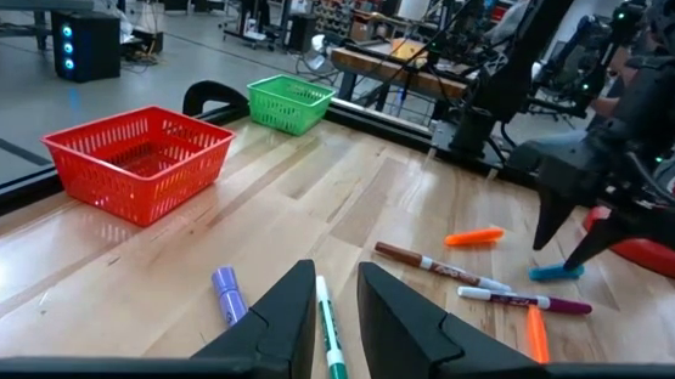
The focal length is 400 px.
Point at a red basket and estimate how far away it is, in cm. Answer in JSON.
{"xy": [139, 159], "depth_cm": 44.7}
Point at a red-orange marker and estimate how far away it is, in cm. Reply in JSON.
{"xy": [488, 235], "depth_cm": 46.6}
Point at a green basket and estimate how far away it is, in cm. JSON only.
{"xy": [290, 101], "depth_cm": 62.6}
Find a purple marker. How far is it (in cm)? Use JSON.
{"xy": [225, 282], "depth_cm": 29.3}
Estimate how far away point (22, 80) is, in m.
3.06
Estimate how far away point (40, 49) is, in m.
3.67
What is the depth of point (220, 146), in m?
0.41
